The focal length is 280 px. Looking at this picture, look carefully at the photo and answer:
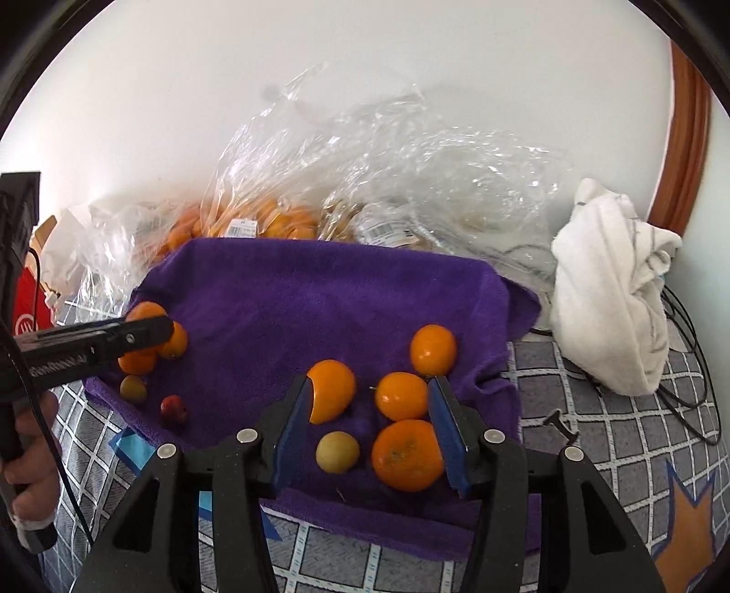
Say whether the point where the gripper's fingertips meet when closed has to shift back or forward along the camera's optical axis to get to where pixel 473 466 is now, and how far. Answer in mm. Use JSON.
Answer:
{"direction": "back", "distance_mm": 63}

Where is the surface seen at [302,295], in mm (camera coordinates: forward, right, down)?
(252, -62, -14)

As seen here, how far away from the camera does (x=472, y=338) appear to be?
0.188m

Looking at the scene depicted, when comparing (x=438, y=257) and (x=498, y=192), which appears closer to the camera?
(x=438, y=257)

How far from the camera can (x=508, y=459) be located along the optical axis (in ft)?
0.208

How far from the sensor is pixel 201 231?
33.7 centimetres

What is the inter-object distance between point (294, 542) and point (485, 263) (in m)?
0.247

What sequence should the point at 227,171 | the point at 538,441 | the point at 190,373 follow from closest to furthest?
1. the point at 538,441
2. the point at 190,373
3. the point at 227,171

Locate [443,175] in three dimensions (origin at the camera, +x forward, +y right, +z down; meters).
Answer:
(0.269, 0.078, -0.144)

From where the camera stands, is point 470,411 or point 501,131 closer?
point 470,411

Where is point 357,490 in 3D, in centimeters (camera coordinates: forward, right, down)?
(13.8, -0.7, 10.3)

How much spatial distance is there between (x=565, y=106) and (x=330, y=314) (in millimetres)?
392

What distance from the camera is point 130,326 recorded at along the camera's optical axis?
12.3cm

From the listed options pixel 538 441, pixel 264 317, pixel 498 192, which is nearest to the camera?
pixel 538 441

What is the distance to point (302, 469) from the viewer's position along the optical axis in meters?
0.147

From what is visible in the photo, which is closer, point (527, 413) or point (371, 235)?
point (527, 413)

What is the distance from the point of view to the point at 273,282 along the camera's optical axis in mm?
266

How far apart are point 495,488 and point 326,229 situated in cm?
27.3

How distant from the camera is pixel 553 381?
17.3 cm

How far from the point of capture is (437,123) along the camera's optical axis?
10.31 inches

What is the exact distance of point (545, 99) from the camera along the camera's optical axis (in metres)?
0.225

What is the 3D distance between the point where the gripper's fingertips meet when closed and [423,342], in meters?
0.064

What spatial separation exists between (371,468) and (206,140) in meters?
0.464

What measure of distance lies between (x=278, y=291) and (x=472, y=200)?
0.227 meters

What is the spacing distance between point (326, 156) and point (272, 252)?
0.138m

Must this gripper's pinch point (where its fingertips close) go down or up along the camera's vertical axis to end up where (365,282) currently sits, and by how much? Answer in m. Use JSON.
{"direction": "up", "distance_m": 0.062}

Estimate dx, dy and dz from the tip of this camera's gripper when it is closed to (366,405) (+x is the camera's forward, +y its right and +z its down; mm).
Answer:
(45, -4, 25)
